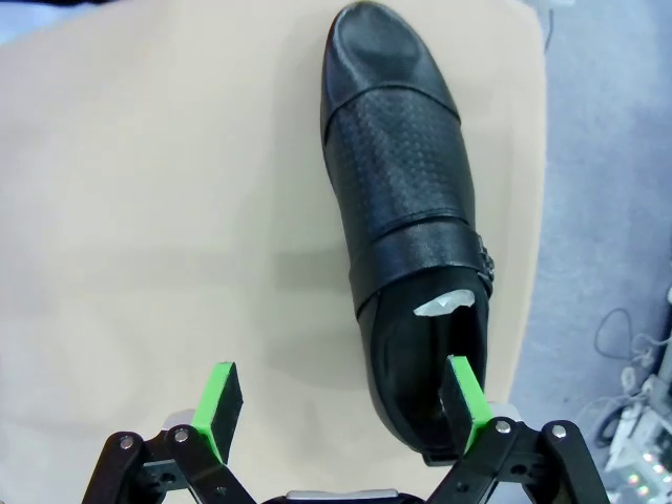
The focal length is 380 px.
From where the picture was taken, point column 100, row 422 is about 0.283 meters away.
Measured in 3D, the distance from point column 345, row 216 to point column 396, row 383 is 0.091 meters.
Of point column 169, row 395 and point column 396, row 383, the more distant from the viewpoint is point column 169, row 395.
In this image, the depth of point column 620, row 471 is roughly 1.589 meters.
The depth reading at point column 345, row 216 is 0.204 meters.
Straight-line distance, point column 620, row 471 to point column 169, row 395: 2.590 meters.
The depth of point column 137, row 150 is 0.226 meters.
